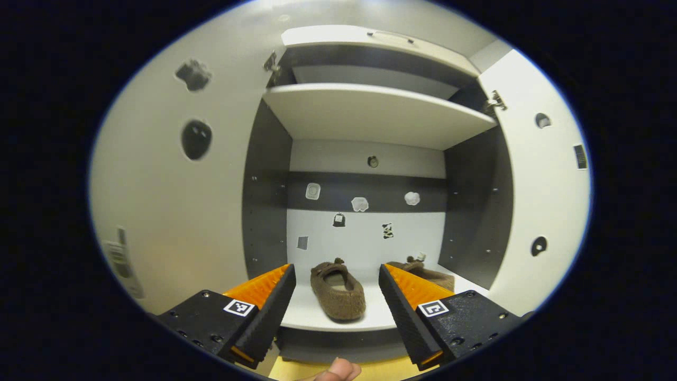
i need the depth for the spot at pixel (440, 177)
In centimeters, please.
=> 43.7 cm from the camera.
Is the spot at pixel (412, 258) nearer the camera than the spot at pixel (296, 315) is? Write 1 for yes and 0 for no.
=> 0
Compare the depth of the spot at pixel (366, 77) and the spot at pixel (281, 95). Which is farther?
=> Probably the spot at pixel (366, 77).
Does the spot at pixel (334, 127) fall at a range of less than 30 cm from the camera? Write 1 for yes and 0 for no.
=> 0
